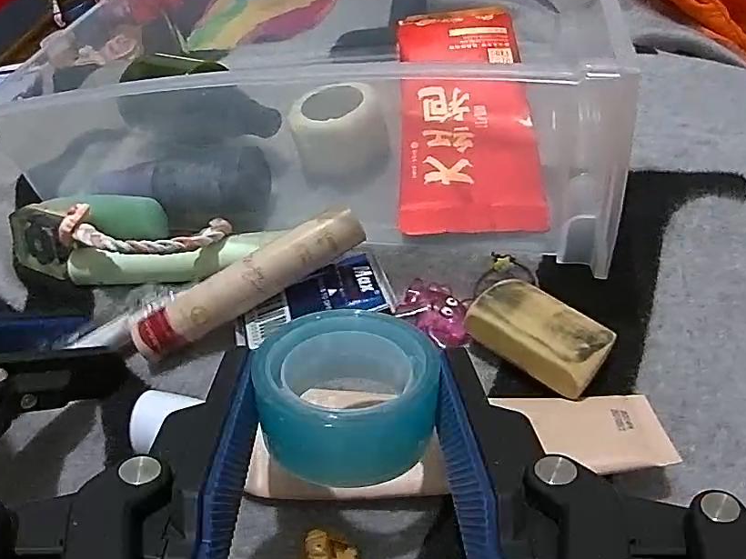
Question: Reading the picture downward from its upper edge, which comes last, the white tape roll near [338, 124] or the blue tape roll near [323, 351]?
Answer: The blue tape roll

Question: Suppose the image is rotated 180 degrees. Which of the blue tape roll near [323, 351] or the white tape roll near [338, 124] would end up nearer the bottom edge?
Answer: The white tape roll

